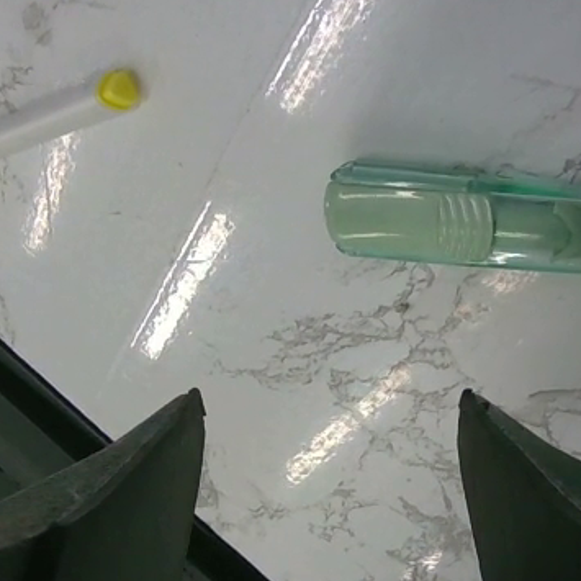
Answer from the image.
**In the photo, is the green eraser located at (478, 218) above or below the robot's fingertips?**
The green eraser located at (478, 218) appears above the robot's fingertips in the photo.

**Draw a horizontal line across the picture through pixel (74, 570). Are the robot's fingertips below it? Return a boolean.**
False.

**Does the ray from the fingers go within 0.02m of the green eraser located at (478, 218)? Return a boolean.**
False

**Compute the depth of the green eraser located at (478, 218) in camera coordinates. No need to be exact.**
That's 0.17m.

